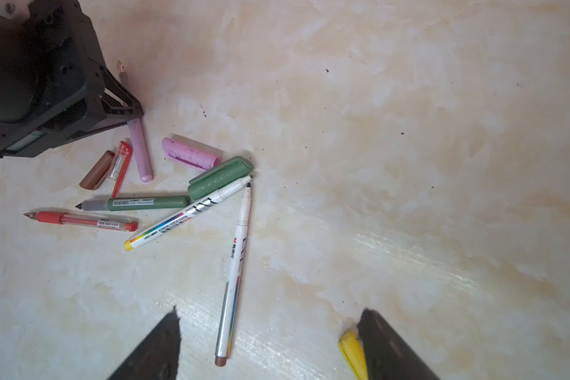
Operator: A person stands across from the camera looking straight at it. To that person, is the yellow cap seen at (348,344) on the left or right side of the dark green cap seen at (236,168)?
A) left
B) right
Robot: A
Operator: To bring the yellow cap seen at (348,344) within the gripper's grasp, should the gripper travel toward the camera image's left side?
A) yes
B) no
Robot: B
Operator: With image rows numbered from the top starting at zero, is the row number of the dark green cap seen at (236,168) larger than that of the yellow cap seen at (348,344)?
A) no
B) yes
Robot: A
